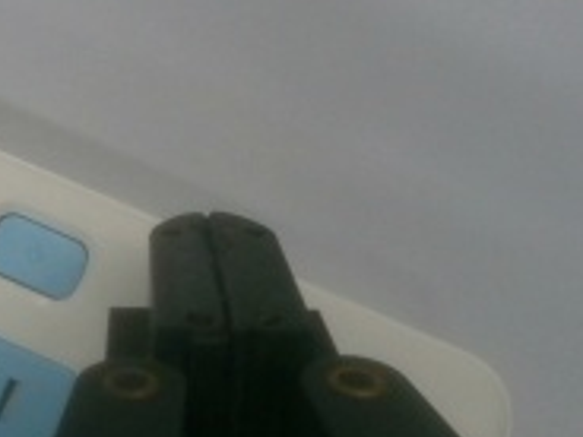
please estimate depth for the spot at pixel x=137, y=7
Give it in mm. Answer: 163 mm
Quick sanity check: the spot at pixel x=533, y=83 more than 100 mm out from the camera? Answer: yes
Which is nearest the camera out of the spot at pixel x=188, y=302 and the spot at pixel x=445, y=273? Answer: the spot at pixel x=188, y=302
In this picture, how far from the camera is the spot at pixel x=26, y=242 in mm? Answer: 117 mm
